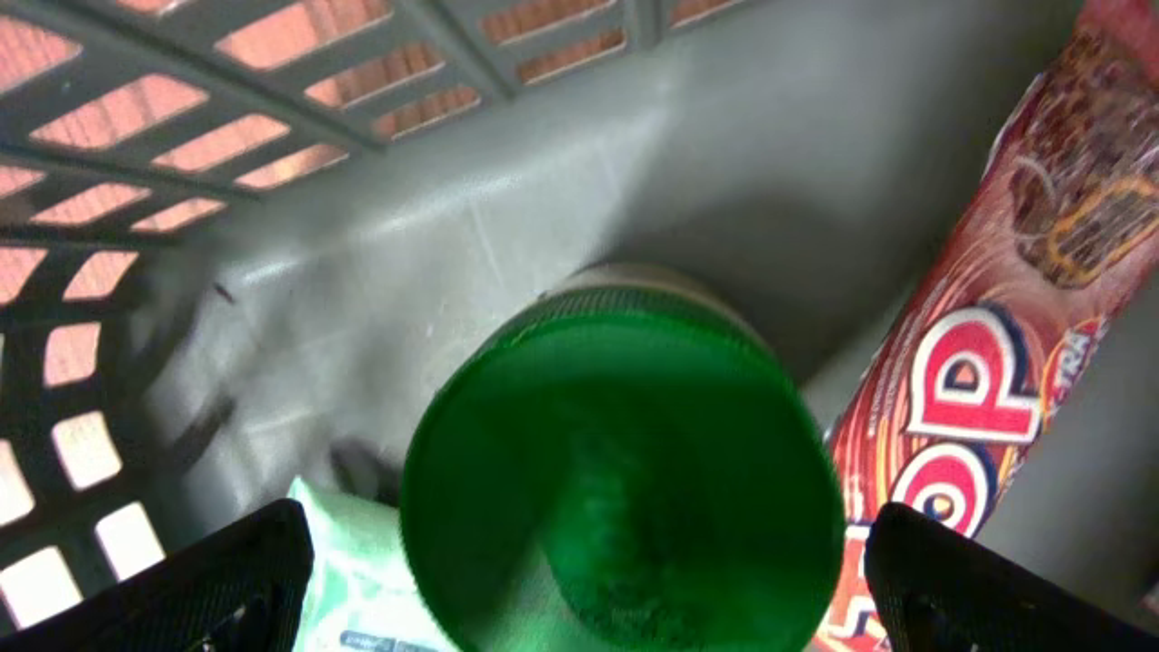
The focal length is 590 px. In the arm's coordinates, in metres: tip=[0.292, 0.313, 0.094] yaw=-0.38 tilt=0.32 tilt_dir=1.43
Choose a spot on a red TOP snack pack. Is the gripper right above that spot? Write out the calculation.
Red TOP snack pack: pixel (1053, 250)
Where the gripper would land: (577, 534)
Gap right in the picture ≈ 0.105 m
Gap up in the picture ≈ 0.046 m
Picture right, in the arm's axes = (cos(yaw), sin(yaw)) = (cos(-0.38), sin(-0.38)) = (0.929, -0.371)
Picture up, in the arm's axes = (-sin(yaw), cos(yaw)) = (0.371, 0.929)
Move = gap right · picture right + gap up · picture up = 0.105 · (0.929, -0.371) + 0.046 · (0.371, 0.929) = (0.115, 0.004) m
Goal = tip + move = (0.292, 0.313) + (0.115, 0.004) = (0.407, 0.317) m
Length of the move = √(0.115² + 0.004²) = 0.115 m
Lined up (within 0.02 m)? 0.115 ≥ 0.02, so no
